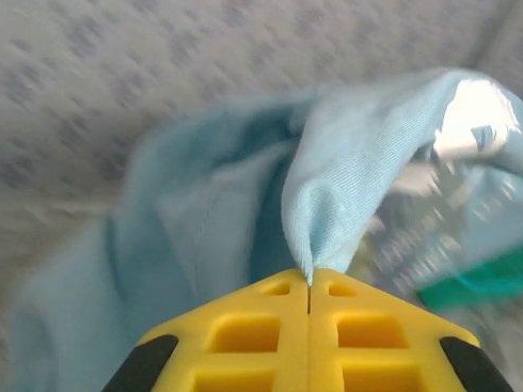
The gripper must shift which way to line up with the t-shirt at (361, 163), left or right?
right
